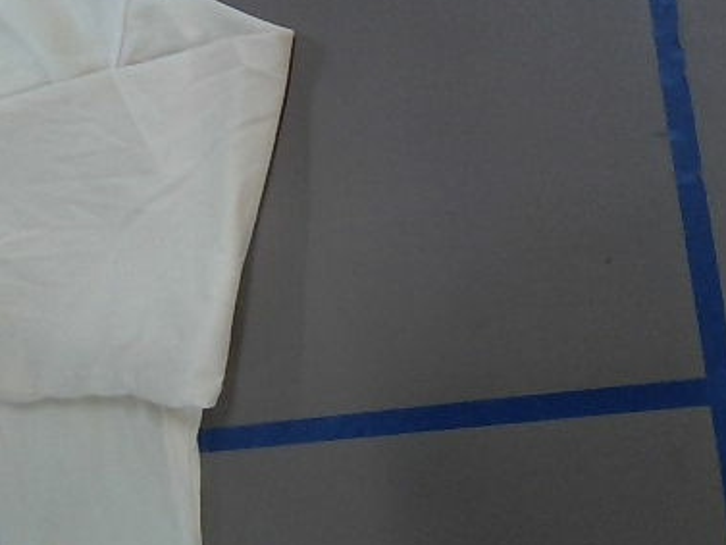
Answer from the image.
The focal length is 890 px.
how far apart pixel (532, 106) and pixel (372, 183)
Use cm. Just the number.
7.2
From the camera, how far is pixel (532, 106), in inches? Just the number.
13.5
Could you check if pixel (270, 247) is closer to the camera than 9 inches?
Nope
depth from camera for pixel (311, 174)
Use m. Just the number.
0.372
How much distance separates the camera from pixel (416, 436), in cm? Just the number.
35.7
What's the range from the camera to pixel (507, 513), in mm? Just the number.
345
